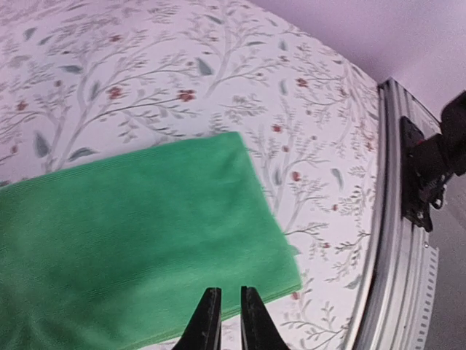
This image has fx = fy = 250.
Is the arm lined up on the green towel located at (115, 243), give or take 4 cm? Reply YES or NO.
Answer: NO
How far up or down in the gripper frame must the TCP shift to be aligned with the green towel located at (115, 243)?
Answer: 1.2 in down
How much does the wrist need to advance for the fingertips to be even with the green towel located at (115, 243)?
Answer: 2.5 in
